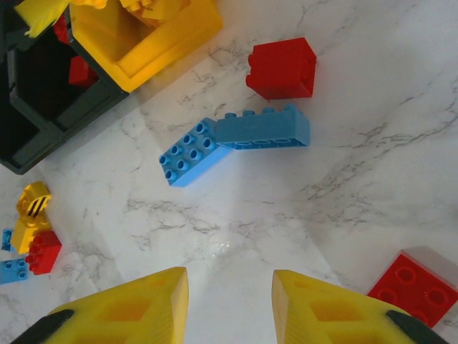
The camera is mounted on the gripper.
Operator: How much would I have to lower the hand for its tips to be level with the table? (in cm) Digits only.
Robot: 12.4
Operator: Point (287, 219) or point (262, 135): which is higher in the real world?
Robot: point (262, 135)
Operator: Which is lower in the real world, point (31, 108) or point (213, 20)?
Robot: point (213, 20)
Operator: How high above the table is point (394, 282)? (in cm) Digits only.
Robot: 1.8
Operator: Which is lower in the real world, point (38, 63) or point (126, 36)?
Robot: point (126, 36)
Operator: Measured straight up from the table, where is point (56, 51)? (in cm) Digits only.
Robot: 3.4
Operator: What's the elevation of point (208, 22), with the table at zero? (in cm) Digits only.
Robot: 3.3
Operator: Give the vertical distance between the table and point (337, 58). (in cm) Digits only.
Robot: 0.0
